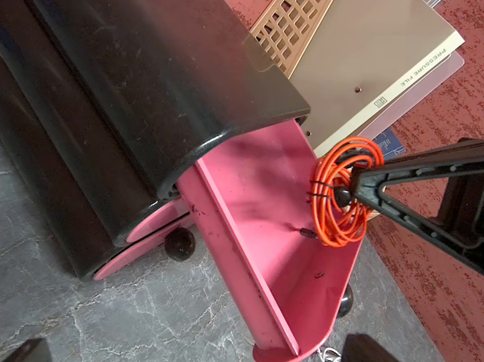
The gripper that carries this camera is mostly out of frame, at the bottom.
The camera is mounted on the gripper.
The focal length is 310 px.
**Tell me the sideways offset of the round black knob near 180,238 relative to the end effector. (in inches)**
0.6 inches to the left

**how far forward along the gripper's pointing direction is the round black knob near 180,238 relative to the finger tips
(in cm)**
approximately 17.6 centimetres

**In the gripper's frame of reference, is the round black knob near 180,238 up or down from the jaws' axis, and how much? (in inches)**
3.8 inches down

